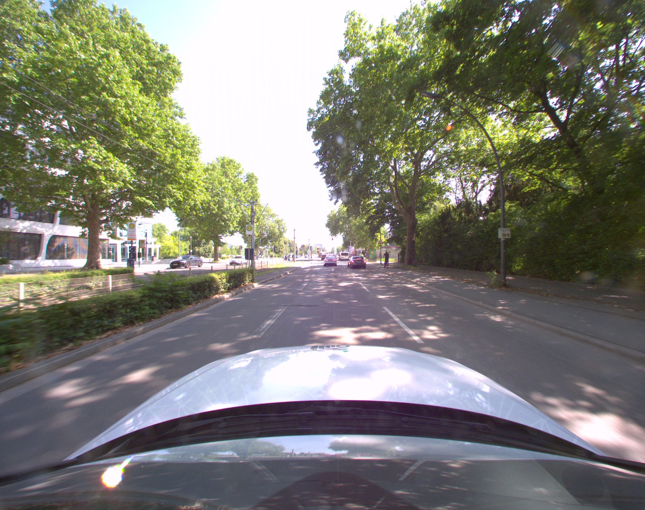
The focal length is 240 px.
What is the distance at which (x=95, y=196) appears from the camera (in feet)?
68.6

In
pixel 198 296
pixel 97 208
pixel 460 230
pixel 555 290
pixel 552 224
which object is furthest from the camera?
pixel 97 208

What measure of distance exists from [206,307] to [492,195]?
22.4 meters

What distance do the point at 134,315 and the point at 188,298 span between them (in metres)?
1.96

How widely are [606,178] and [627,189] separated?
34.4 inches

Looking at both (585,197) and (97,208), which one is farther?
(97,208)

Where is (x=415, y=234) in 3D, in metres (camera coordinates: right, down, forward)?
(8.33, -1.76, 22.75)

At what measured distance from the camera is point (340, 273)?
20.9m

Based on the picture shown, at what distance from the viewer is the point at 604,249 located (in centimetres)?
930

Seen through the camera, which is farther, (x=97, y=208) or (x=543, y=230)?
(x=97, y=208)

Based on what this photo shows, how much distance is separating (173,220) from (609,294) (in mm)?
52335

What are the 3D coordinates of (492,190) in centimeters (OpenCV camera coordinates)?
(1228, -460, 1794)

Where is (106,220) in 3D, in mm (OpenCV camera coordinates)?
(-22968, -3375, 25094)

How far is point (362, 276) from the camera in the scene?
59.0 ft

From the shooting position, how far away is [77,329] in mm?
4293

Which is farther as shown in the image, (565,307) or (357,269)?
(357,269)

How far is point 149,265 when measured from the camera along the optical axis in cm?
3354

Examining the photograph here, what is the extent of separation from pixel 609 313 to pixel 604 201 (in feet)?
20.1

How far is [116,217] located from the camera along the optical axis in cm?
2445

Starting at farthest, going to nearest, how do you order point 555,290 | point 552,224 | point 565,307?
1. point 552,224
2. point 555,290
3. point 565,307

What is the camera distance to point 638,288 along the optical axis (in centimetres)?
827

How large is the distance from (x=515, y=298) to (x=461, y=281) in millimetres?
4678

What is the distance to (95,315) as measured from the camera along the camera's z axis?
4.64 meters
